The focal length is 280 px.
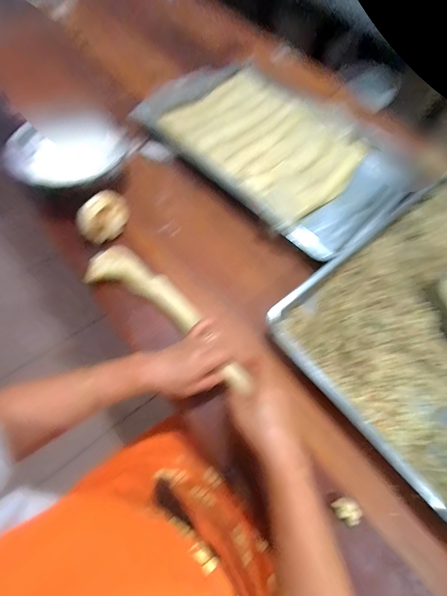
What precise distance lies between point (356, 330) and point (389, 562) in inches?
12.46

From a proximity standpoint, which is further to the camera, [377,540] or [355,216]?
[355,216]

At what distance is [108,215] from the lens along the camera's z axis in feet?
1.80

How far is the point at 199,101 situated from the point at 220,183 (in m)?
0.31

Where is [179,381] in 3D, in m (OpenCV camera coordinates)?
(-0.061, 0.117, 0.385)

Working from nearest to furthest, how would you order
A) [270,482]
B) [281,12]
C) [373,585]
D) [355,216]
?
[270,482] < [373,585] < [355,216] < [281,12]

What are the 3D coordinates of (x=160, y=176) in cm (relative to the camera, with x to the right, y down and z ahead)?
(-14.8, -28.6, 64.9)

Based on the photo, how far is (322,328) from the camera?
19.07 inches

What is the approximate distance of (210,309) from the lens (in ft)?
1.69

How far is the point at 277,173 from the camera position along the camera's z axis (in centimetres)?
64.3

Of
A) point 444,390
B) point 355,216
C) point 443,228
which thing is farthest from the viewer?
point 355,216

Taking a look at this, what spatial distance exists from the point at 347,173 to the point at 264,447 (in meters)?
0.63

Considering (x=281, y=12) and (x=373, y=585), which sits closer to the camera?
(x=373, y=585)

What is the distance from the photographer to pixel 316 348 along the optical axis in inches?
18.50

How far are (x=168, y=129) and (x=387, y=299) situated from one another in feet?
2.16

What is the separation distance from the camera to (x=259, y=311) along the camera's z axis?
20.56 inches

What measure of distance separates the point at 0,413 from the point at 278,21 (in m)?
1.89

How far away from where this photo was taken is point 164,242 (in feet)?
1.89

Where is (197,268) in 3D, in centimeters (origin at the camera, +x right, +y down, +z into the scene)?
(-5.3, -5.8, 55.1)

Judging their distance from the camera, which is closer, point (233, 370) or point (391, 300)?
point (233, 370)

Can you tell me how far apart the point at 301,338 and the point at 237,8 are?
5.573 ft

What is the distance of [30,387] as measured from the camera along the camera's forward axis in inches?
13.43

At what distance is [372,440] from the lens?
0.41 m
